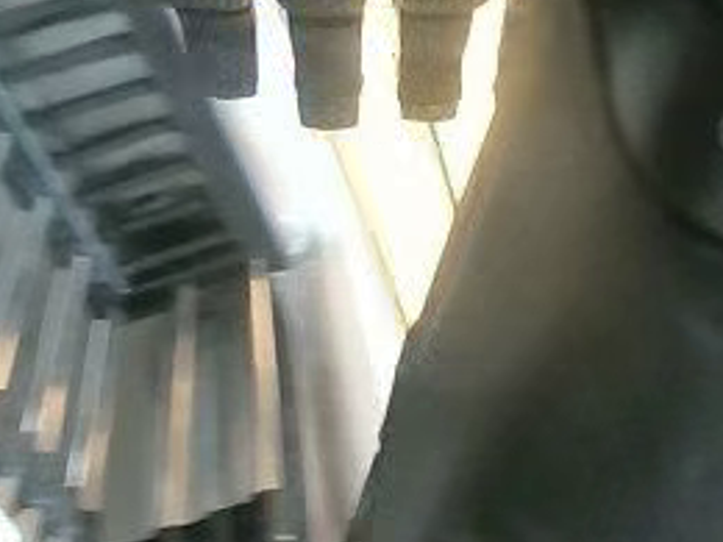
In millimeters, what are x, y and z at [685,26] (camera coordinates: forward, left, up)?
(48, -19, 15)

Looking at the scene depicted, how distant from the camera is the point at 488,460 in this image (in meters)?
0.07

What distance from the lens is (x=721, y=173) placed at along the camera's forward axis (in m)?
0.05

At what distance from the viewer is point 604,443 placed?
0.06 meters

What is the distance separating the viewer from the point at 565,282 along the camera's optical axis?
2.30 inches

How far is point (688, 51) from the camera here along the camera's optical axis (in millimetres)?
48

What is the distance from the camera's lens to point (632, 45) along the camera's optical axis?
5.0 cm

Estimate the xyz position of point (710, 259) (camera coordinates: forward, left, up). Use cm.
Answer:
(5.2, -2.2, 0.1)

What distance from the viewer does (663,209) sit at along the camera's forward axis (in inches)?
2.05

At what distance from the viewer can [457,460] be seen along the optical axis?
0.07m

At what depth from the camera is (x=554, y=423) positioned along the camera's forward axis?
0.205 feet
